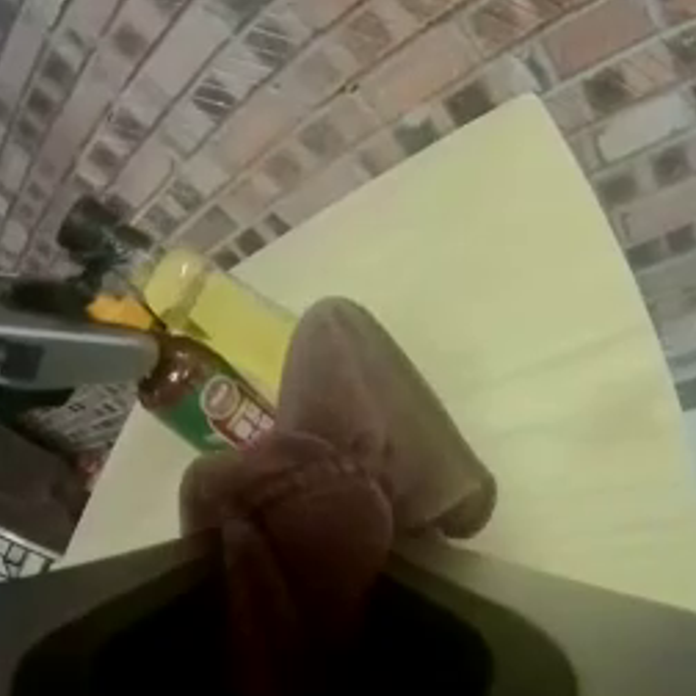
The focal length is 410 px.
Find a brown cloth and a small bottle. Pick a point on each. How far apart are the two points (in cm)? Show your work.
Brown cloth: at (283, 548), depth ≈ 8.2 cm
Small bottle: at (189, 390), depth ≈ 20.6 cm
Gap in the image plane ≈ 5.6 cm
Depth gap = 20.6 - 8.2 = 12.4 cm
Straight-line distance = √(gap in the image plane² + depth gap²) = √(5.6² + 12.4²) = 13.6 cm
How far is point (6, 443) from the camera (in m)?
1.568
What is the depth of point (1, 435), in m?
1.563
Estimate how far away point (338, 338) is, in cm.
10.8
